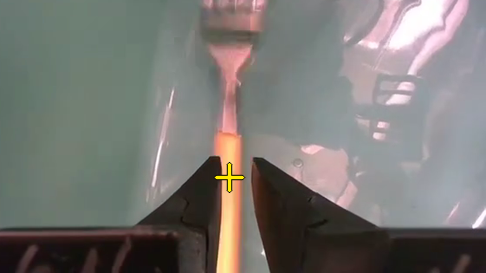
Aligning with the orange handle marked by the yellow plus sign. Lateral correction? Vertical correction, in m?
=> left by 0.003 m and down by 0.006 m
